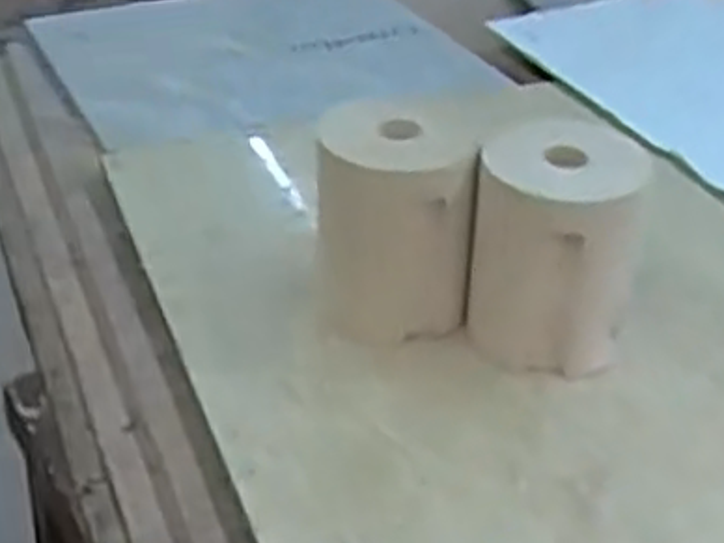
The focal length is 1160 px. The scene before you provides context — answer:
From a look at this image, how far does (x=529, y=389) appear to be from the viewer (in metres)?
0.542

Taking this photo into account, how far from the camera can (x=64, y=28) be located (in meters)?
0.915

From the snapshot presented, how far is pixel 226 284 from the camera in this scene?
2.066ft

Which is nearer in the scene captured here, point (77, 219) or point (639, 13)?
point (77, 219)

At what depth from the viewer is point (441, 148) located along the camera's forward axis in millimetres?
544

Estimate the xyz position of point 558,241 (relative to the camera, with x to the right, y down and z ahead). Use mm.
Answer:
(87, -13, 514)

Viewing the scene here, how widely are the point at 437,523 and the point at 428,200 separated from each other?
14.4cm

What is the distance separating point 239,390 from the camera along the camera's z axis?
0.553 m

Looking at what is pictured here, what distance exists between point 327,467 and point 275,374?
73 millimetres

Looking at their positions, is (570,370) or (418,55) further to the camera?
(418,55)

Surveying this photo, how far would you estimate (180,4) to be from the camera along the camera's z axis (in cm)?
94.5

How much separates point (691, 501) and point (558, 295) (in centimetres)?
10.4

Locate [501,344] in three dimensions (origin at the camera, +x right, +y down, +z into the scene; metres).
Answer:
(0.066, 0.034, 0.555)

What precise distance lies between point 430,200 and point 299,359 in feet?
0.335

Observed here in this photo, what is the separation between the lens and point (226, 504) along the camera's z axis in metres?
0.503

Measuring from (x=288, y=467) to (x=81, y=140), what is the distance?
35.2 centimetres

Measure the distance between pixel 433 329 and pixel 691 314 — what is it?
0.128 metres

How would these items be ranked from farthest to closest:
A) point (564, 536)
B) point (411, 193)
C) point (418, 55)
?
point (418, 55) → point (411, 193) → point (564, 536)

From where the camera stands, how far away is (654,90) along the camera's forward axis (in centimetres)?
96.1

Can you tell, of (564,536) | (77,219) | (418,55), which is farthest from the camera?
(418,55)

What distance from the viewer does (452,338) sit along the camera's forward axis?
1.890ft

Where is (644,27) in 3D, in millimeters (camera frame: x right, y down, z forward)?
(232, -200, 931)
